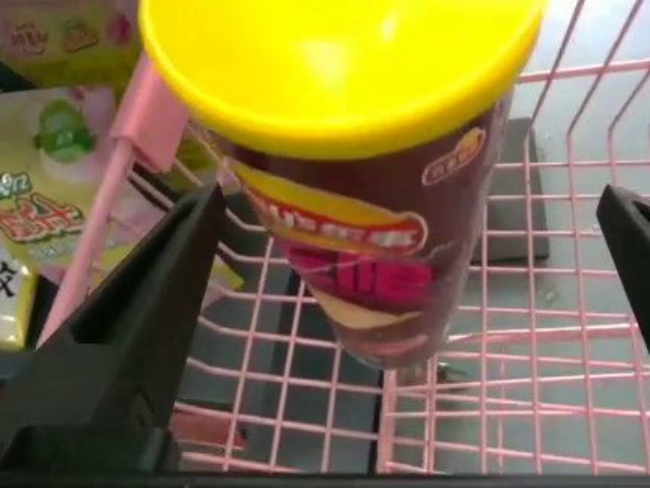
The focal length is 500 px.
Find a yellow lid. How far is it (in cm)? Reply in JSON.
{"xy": [334, 50], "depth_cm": 7.3}
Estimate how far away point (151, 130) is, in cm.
21.1
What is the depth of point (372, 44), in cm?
7.3
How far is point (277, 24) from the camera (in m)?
0.076
